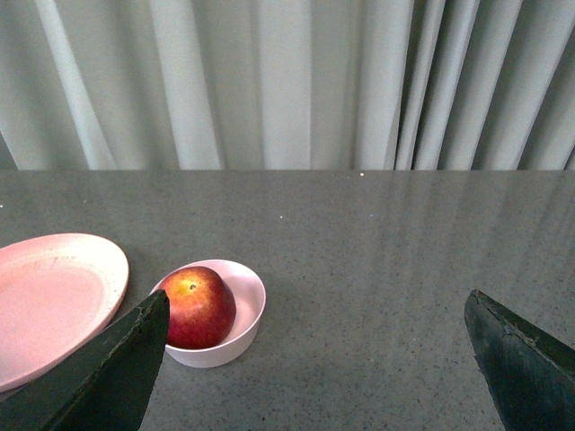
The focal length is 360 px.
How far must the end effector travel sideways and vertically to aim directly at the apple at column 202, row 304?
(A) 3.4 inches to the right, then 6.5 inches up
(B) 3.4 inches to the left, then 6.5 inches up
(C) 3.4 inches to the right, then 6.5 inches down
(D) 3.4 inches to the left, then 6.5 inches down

(D)

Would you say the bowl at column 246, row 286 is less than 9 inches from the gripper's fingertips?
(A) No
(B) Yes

(A)

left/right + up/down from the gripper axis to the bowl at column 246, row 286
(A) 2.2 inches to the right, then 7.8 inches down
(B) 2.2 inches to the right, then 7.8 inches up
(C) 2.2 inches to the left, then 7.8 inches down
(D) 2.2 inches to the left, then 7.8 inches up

(C)

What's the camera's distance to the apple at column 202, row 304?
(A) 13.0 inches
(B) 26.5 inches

(A)

